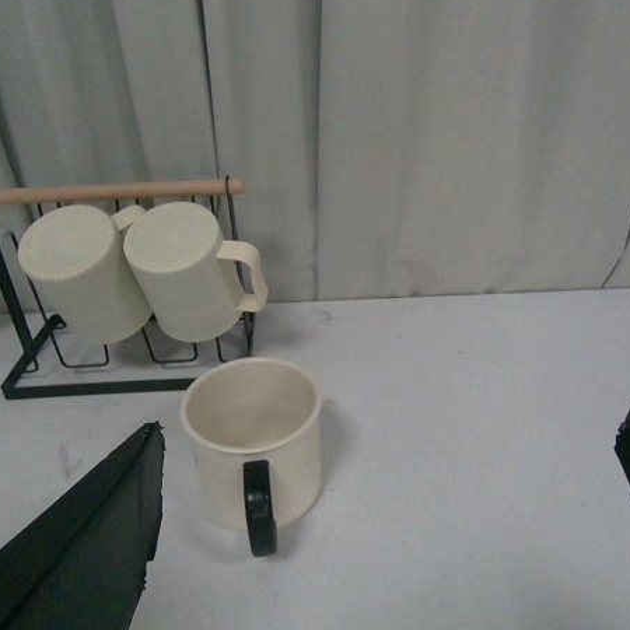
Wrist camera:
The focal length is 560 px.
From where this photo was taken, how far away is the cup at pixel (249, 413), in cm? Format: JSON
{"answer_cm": 44.0}
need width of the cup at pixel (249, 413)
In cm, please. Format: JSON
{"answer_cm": 8.3}
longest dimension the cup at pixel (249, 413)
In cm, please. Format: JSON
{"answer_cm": 13.3}
